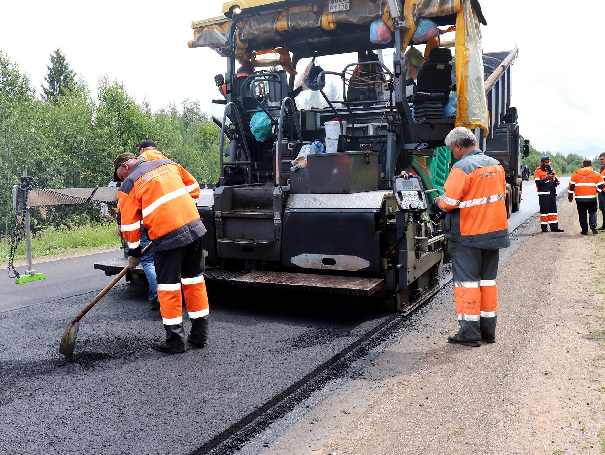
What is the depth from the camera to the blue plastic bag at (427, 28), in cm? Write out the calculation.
Edges: (413, 34), (439, 34)
Actual size across the line of sight ≈ 26.7 cm
Size in pixels = 439 - 413 = 26 px
Focal length ≈ 490 px
Depth = focal length * actual size / size in pixels = 490 * 26.7 / 26 = 503.2 cm
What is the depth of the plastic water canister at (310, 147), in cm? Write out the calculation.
Edges: (297, 155), (324, 146)
Actual size across the line of sight ≈ 30.6 cm
Size in pixels = sqrt((324 - 297)^2 + (155 - 146)^2) = 28 px
Depth = focal length * actual size / size in pixels = 490 * 30.6 / 28 = 535.5 cm
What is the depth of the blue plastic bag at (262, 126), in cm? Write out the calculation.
Edges: (258, 107), (258, 141)
Actual size across the line of sight ≈ 40.9 cm
Size in pixels = 141 - 107 = 34 px
Depth = focal length * actual size / size in pixels = 490 * 40.9 / 34 = 589.4 cm
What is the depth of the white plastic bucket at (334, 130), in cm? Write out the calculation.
Edges: (324, 129), (346, 129)
Actual size across the line of sight ≈ 23.5 cm
Size in pixels = 346 - 324 = 22 px
Depth = focal length * actual size / size in pixels = 490 * 23.5 / 22 = 523.4 cm
